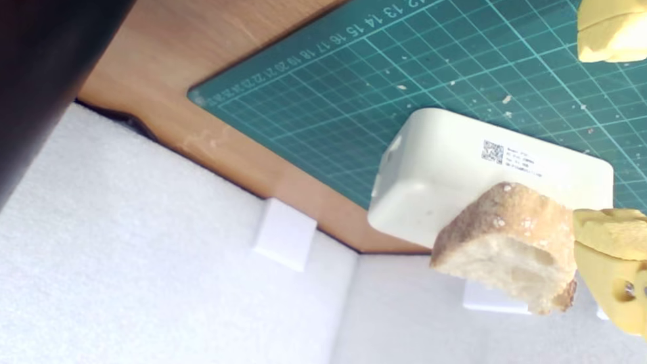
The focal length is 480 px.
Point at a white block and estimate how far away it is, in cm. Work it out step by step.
Position in the image: (287, 227)
Opposite edges: (277, 261), (292, 207)
Span in pixels = sqrt((292 - 277)**2 + (261 - 207)**2) = 56 px
Real span ~ 7.0 cm
Distance = focal length * real span / span in pixels = 480 * 7.0 / 56 = 60.0 cm
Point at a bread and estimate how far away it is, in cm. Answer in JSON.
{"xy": [503, 248], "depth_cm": 29.0}
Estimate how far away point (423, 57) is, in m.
0.296
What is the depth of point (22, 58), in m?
0.122
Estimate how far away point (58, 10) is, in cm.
13.0
